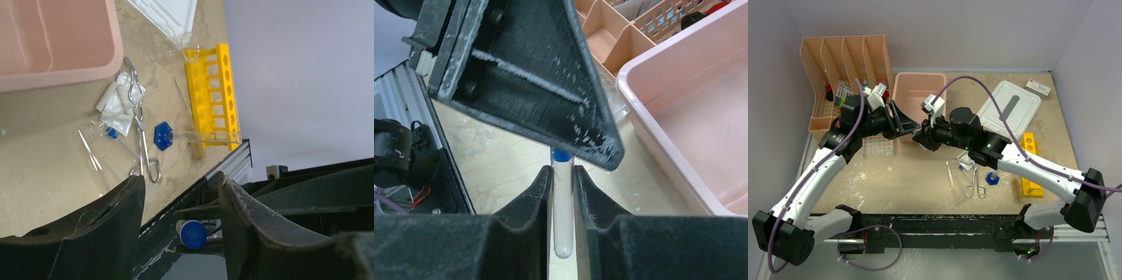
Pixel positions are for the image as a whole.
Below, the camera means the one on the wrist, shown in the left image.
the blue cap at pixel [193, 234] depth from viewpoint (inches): 5.3
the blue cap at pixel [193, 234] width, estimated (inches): 0.6
